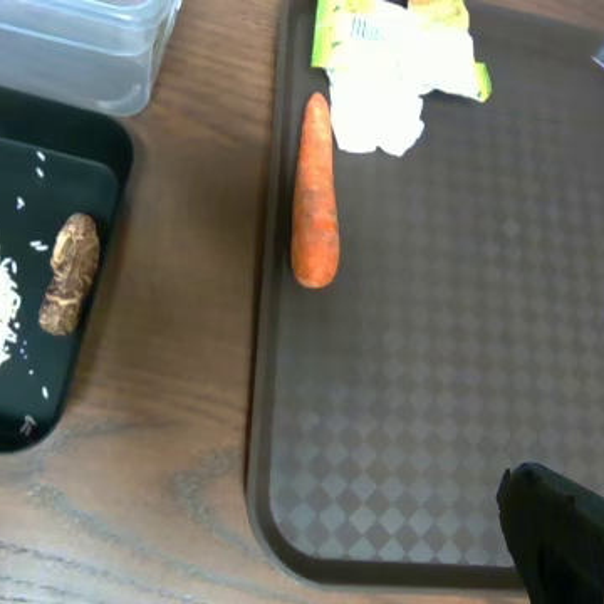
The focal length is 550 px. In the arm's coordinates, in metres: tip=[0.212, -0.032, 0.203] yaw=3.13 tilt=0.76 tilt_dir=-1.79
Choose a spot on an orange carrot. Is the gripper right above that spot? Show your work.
Orange carrot: at (314, 244)
Spot straight below the gripper: (164, 472)
Gap right in the image ≈ 0.077 m
Gap up in the image ≈ 0.128 m
Image right, in the arm's axes = (cos(yaw), sin(yaw)) = (cos(3.13), sin(3.13)) = (-1.000, 0.012)
Image up, in the arm's axes = (-sin(yaw), cos(yaw)) = (-0.012, -1.000)
Move = gap right × image right + gap up × image up = 0.077 × (-1.000, 0.012) + 0.128 × (-0.012, -1.000) = (-0.079, -0.127) m
New position = tip + move = (0.212, -0.032) + (-0.079, -0.127) = (0.133, -0.159) m
Distance to move = √((-0.079)² + (-0.127)²) = 0.150 m
Lined up (within 0.02 m)? 0.150 ≥ 0.02, so no
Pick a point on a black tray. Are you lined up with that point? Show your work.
Black tray: at (452, 368)
Spot straight below the gripper: (164, 472)
Gap right in the image ≈ 0.175 m
Gap up in the image ≈ 0.065 m
Image right, in the arm's axes = (cos(yaw), sin(yaw)) = (cos(3.13), sin(3.13)) = (-1.000, 0.012)
Image up, in the arm's axes = (-sin(yaw), cos(yaw)) = (-0.012, -1.000)
Move = gap right × image right + gap up × image up = 0.175 × (-1.000, 0.012) + 0.065 × (-0.012, -1.000) = (-0.176, -0.063) m
New position = tip + move = (0.212, -0.032) + (-0.176, -0.063) = (0.036, -0.095) m
Distance to move = √((-0.176)² + (-0.063)²) = 0.187 m
Lined up (within 0.02 m)? 0.187 ≥ 0.02, so no
